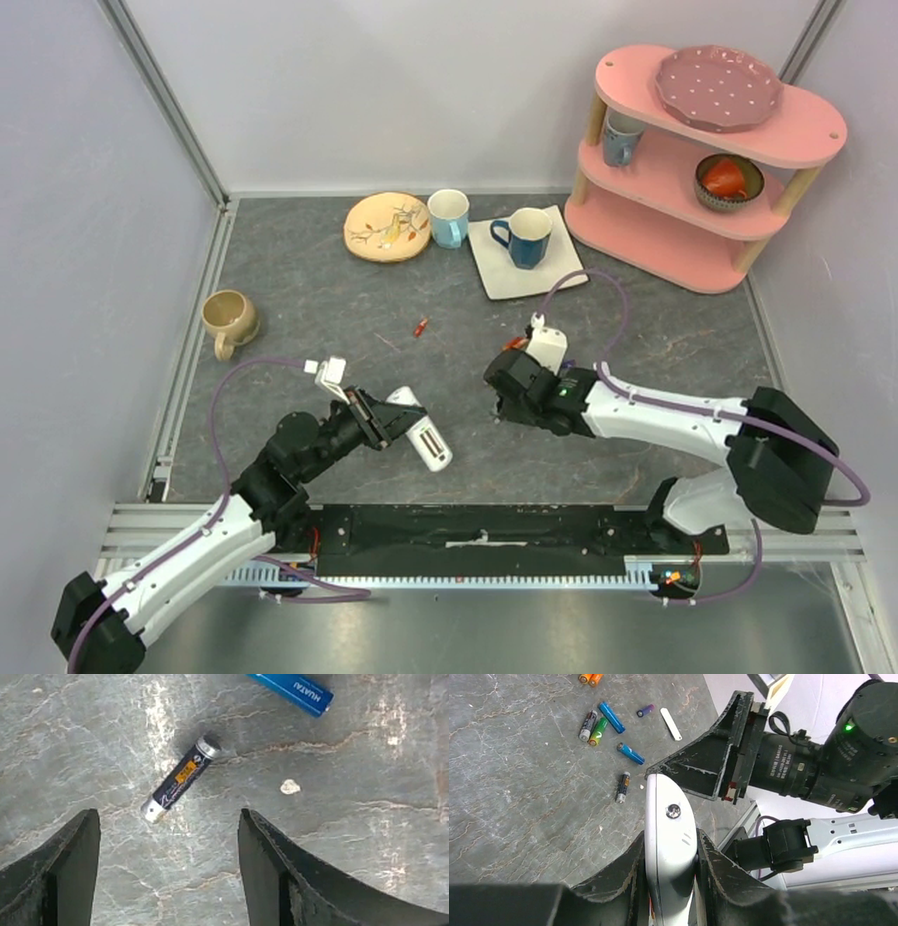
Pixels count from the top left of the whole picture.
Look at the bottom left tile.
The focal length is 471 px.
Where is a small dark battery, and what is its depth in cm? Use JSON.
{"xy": [180, 780], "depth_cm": 18.5}
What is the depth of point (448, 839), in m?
0.17
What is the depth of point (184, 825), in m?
0.20
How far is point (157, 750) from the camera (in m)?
0.19
